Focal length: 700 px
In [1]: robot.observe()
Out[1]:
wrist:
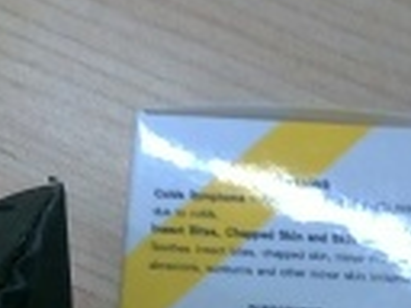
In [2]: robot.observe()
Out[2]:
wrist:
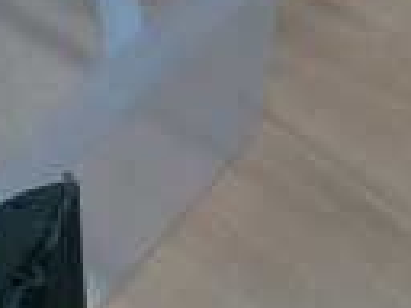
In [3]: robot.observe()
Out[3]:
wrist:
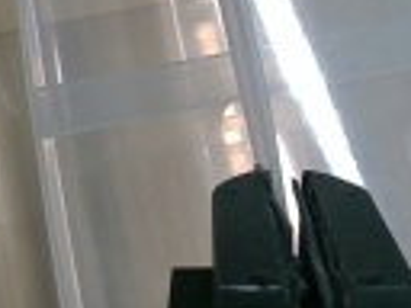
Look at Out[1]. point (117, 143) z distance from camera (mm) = 146
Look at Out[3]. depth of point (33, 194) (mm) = 312
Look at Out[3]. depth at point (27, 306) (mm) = 295
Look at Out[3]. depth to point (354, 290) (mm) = 76
